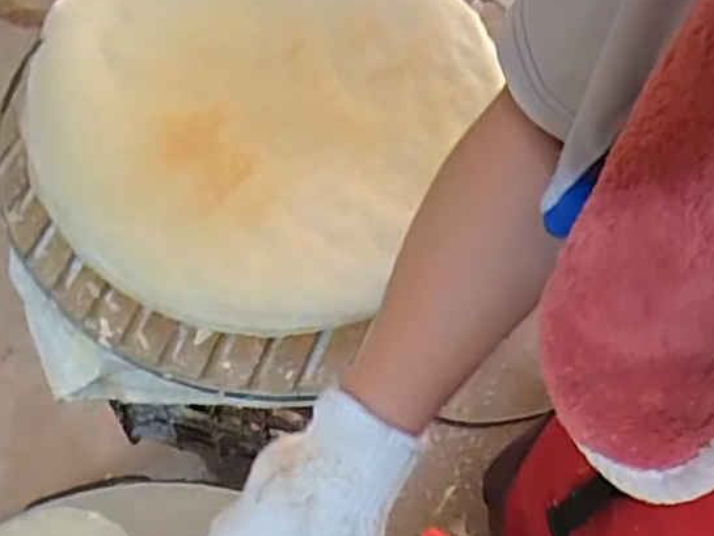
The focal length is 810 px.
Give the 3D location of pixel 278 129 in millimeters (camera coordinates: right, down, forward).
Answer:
(-63, -107, 645)

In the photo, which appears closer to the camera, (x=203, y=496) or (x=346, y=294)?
(x=203, y=496)

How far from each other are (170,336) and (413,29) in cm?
33.5

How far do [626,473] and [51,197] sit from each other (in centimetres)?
48.1

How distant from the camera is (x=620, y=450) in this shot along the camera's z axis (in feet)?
0.85

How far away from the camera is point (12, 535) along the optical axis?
456mm

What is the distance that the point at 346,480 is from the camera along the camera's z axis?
362mm

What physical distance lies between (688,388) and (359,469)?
0.518ft

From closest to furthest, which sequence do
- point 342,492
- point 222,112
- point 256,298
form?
point 342,492 < point 256,298 < point 222,112

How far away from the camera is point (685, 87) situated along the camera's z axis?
0.676ft

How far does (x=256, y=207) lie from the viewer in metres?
0.61

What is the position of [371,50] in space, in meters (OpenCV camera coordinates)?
(0.011, -0.179, 0.697)

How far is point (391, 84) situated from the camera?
68.5 centimetres

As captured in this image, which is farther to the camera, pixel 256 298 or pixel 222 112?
pixel 222 112

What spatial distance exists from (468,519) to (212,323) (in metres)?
0.94

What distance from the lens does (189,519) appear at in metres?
0.47

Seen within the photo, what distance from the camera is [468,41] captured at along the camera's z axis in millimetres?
701

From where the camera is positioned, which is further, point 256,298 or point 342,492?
point 256,298

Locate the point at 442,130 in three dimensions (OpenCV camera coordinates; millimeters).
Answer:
(69, -110, 679)

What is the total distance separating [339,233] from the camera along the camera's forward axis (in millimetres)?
602

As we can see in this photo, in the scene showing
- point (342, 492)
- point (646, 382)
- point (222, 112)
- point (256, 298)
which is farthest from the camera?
point (222, 112)

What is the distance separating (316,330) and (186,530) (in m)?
0.17

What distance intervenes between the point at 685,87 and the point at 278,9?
553 mm
